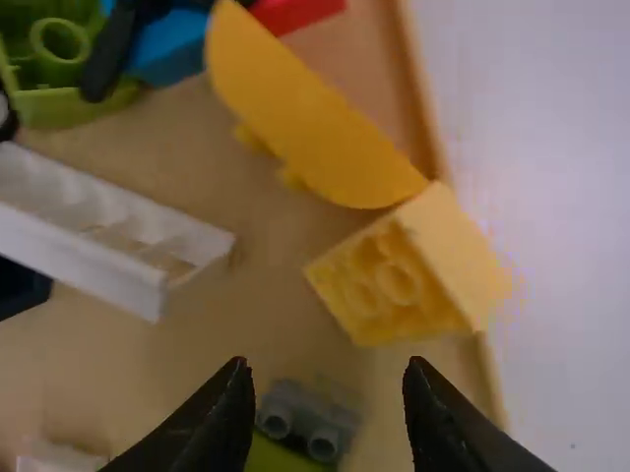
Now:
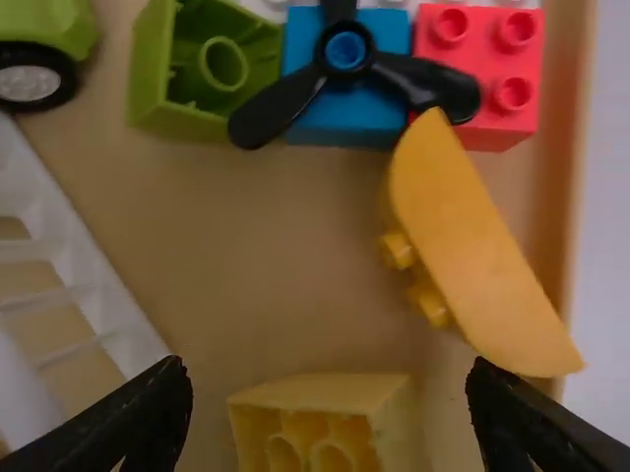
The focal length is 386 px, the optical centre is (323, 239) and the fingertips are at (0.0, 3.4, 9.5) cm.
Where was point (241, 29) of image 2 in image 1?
[61, 2]
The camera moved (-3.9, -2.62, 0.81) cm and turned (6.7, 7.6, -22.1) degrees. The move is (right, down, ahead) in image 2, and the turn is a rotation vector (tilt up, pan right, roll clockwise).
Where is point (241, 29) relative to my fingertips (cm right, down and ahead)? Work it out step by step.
Match in image 1: (61, 2)
Lens distortion: small
Corrected for the turn = (61, 2) rotated by (-6.7, -7.6, 22.1) degrees = (111, -46)
Shift in x = 111 - 241 = -130 px
Pixels from centre = 111 - 323 = -212 px
Depth = (focal length * move right - pixels from centre * move ahead) / shift = (386 * (-3.9) - (-212) * 0.81) / (-130) = (-1505.4 - (-171.72)) / (-130) = -1333.68 / (-130) = 10.3 cm
Right of the camera = (x - centre x) * depth / focal length = (241 - 323) * 10.3 / 386 = -2.2 cm
Down from the camera = (y - centre y) * depth / focal length = (29 - 239) * 10.3 / 386 = -5.6 cm
Offset = (right, down, depth) - fingertips = (-2.2, -5.6, 10.3) - (0.0, 3.4, 9.5) = (-2.2, -9.0, 0.8) cm
Between the fingers? no
